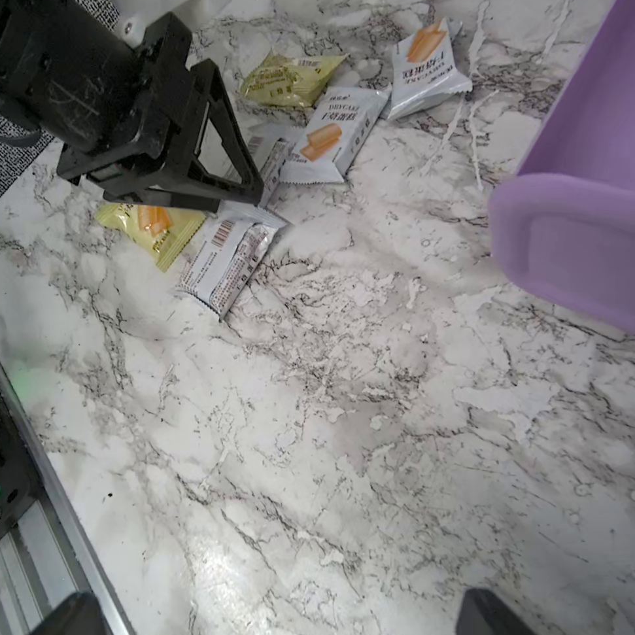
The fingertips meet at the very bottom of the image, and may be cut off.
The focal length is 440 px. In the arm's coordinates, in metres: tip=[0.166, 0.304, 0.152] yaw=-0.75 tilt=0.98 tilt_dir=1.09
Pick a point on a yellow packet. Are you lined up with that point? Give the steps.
Yellow packet: at (288, 81)
Going straight down, the gripper lands at: (387, 614)
Offset right in the image: about -0.040 m
Offset up in the image: about 0.367 m
Image right, in the arm's axes = (cos(yaw), sin(yaw)) = (cos(-0.75), sin(-0.75)) = (0.732, -0.682)
Image up, in the arm's axes = (-sin(yaw), cos(yaw)) = (0.682, 0.732)
Move = offset right * image right + offset up * image up = -0.040 * (0.732, -0.682) + 0.367 * (0.682, 0.732) = (0.221, 0.296) m
Target = tip + move = (0.166, 0.304) + (0.221, 0.296) = (0.387, 0.600) m
Length of the move = sqrt(0.221^2 + 0.296^2) = 0.369 m
Lined up (within 0.02 m)? 0.369 >= 0.02, so no
